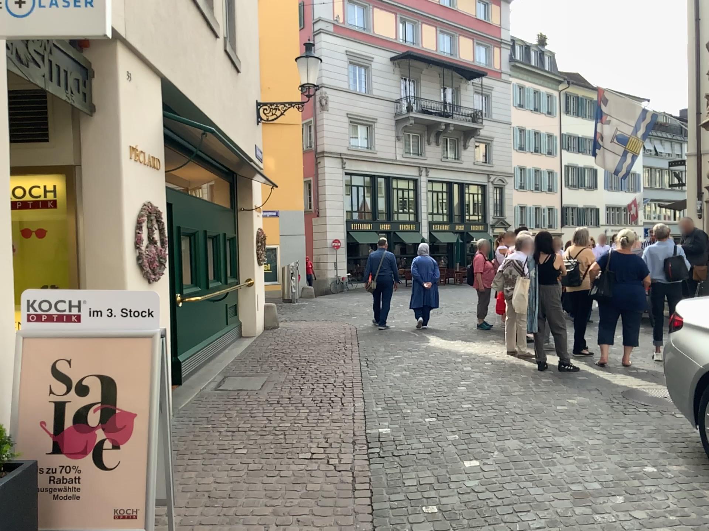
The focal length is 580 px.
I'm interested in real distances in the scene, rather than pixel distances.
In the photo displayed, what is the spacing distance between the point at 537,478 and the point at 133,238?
332cm

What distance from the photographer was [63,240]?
4.35 m

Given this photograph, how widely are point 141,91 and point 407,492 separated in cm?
355

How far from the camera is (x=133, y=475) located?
8.50 ft

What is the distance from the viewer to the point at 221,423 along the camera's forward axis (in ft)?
16.2

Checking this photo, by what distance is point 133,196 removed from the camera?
14.8ft

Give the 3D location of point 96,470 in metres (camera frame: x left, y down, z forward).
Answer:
(1.12, 0.91, 2.60)

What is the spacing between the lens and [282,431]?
15.5 feet

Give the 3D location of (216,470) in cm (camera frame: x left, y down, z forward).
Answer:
(89, 137, 391)

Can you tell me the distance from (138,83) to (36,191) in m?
1.13

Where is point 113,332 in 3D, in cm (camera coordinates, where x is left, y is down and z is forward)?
(107, 30, 265)

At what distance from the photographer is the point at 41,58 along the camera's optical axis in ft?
11.4

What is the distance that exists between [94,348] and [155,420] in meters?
0.44

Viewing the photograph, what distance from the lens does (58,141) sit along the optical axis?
435cm

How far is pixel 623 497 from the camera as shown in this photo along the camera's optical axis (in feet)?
10.6

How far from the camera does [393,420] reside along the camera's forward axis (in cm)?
496

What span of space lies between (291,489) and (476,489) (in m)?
1.13

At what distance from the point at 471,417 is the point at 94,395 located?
317cm
